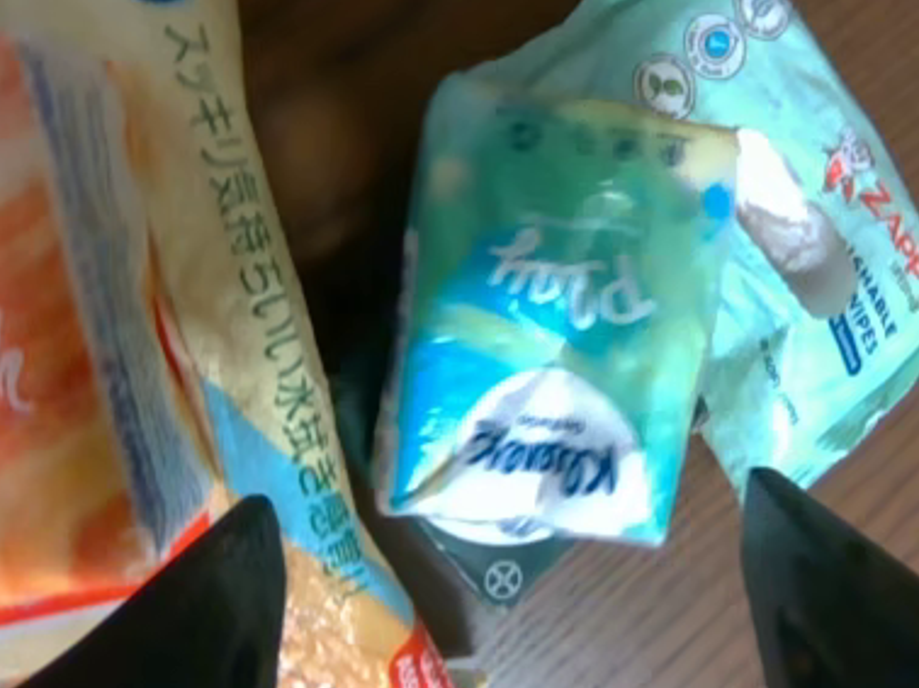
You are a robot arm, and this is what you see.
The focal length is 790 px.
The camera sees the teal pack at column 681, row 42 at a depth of 163 millimeters.
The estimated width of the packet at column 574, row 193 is 52 millimeters.
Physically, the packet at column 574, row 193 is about 79 millimeters in length.
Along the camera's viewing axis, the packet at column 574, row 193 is 132 millimeters out.
